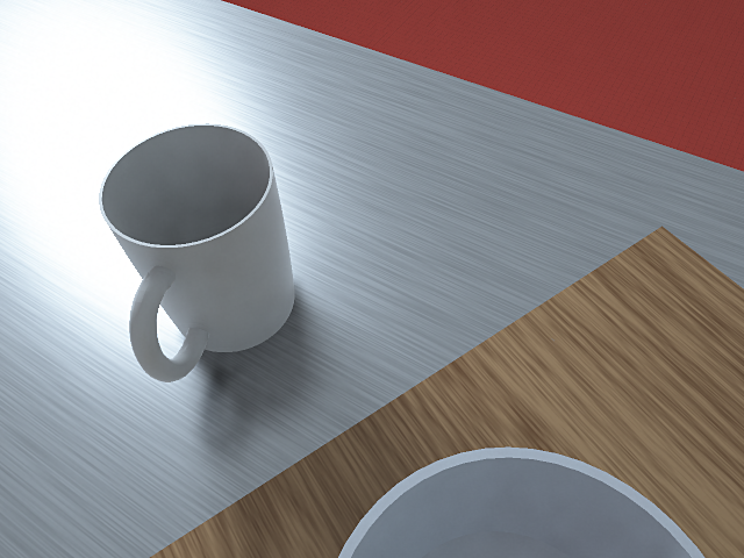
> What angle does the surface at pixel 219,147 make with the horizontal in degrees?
89°
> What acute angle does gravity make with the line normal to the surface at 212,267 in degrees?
89°
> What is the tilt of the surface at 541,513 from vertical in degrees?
20°
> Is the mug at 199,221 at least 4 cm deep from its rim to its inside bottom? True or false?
true
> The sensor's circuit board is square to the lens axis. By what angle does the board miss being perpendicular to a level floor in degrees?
54°
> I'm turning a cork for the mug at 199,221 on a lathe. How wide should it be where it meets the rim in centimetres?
7 cm
